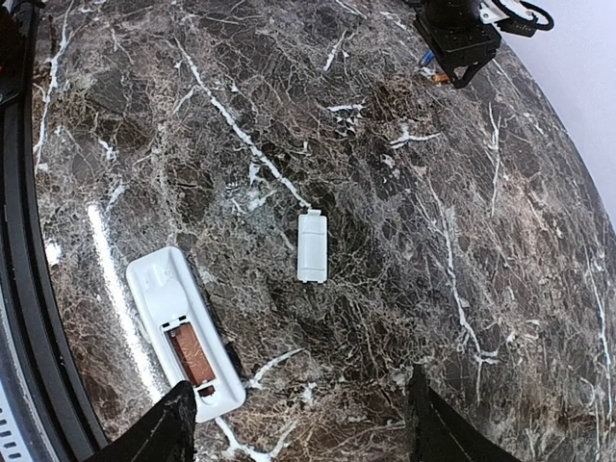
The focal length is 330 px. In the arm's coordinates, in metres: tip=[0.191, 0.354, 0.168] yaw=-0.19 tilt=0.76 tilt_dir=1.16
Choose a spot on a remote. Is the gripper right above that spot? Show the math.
Remote: at (159, 289)
Spot straight below the gripper: (260, 357)
Gap right in the image ~ -0.076 m
Gap up in the image ~ 0.047 m
Image right, in the arm's axes = (cos(yaw), sin(yaw)) = (cos(-0.19), sin(-0.19)) = (0.982, -0.189)
Image up, in the arm's axes = (-sin(yaw), cos(yaw)) = (0.189, 0.982)
Move = gap right * image right + gap up * image up = -0.076 * (0.982, -0.189) + 0.047 * (0.189, 0.982) = (-0.066, 0.061) m
Goal = tip + move = (0.191, 0.354) + (-0.066, 0.061) = (0.125, 0.415) m
Length of the move = sqrt((-0.066)**2 + 0.061**2) = 0.090 m
Lined up (within 0.02 m)? 0.090 >= 0.02, so no
